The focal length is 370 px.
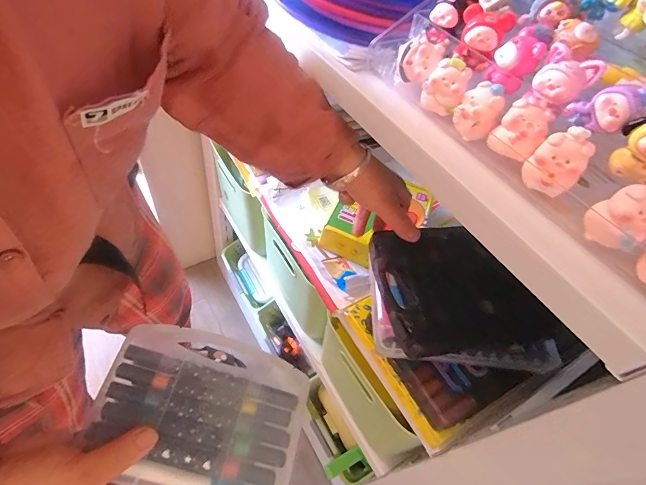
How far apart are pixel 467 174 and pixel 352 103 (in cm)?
11.8

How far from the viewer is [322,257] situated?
20.33 inches

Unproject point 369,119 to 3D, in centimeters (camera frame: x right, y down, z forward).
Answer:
(3.7, -10.1, 30.6)

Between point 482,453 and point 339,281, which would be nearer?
point 482,453

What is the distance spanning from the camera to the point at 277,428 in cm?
30.6

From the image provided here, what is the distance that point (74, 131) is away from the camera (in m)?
0.188

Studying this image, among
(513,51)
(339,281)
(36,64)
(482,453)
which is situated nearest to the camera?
(36,64)

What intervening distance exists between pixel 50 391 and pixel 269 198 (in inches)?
14.62

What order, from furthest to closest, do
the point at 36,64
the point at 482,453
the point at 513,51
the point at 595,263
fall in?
the point at 482,453 → the point at 513,51 → the point at 595,263 → the point at 36,64

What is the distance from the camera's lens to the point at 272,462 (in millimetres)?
293

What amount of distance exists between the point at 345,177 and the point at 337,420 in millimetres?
642

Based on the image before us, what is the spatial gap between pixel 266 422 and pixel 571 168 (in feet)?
0.936

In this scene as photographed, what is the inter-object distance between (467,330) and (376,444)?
31.0 cm

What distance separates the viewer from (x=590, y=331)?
212mm

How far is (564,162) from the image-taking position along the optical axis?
0.746 ft

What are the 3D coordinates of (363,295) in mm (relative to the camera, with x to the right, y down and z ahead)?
(52, 68, 480)

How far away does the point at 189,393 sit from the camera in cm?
29.5

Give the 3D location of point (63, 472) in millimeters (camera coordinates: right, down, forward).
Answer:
(-169, 150, 230)

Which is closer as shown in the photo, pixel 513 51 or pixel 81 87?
pixel 81 87

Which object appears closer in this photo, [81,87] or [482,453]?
[81,87]

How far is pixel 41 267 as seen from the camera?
22.7 centimetres

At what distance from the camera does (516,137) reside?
0.247 m

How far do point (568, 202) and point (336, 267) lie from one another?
11.93 inches
